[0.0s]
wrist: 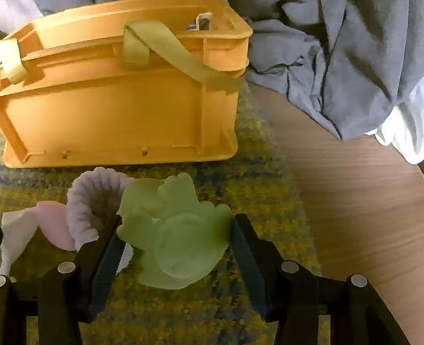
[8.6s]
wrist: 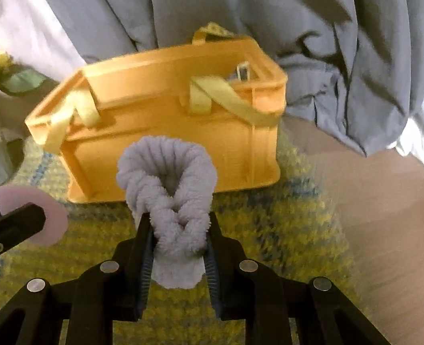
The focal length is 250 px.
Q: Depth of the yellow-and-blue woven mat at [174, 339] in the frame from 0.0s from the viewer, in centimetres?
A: about 15.1 cm
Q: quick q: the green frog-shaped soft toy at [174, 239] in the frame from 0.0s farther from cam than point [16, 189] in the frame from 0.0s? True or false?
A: false
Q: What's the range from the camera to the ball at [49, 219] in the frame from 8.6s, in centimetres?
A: about 12.8 cm
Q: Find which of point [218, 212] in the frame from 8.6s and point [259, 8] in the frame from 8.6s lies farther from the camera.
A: point [259, 8] in the frame from 8.6s
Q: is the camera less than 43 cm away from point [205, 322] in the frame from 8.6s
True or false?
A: true
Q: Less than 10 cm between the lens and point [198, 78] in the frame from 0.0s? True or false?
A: false
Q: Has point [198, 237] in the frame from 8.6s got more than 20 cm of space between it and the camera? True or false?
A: false
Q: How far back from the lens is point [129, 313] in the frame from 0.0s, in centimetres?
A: about 16.1 cm
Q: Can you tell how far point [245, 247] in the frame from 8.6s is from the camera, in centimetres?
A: about 25.1 cm
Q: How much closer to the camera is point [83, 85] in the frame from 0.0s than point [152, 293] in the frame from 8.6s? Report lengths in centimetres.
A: 3.6 cm
